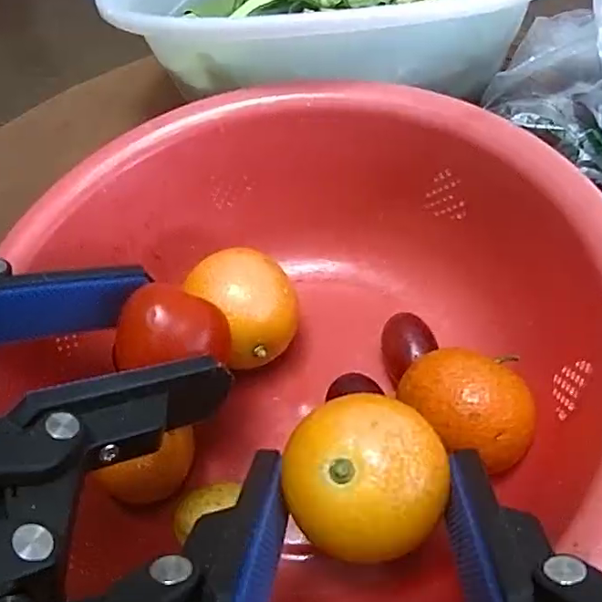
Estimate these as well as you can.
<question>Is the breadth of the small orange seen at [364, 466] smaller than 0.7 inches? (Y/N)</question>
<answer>N</answer>
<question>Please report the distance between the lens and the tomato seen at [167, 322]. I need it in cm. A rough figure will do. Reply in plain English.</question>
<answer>The camera sees the tomato seen at [167, 322] at a depth of 14 centimetres.</answer>
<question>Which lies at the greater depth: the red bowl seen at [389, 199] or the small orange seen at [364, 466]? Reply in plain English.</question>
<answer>Between the red bowl seen at [389, 199] and the small orange seen at [364, 466], the more distant from the lens is the red bowl.</answer>
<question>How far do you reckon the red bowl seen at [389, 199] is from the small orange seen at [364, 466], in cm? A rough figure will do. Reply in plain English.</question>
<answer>Measured point to point, the red bowl seen at [389, 199] and the small orange seen at [364, 466] are 12 centimetres apart.</answer>
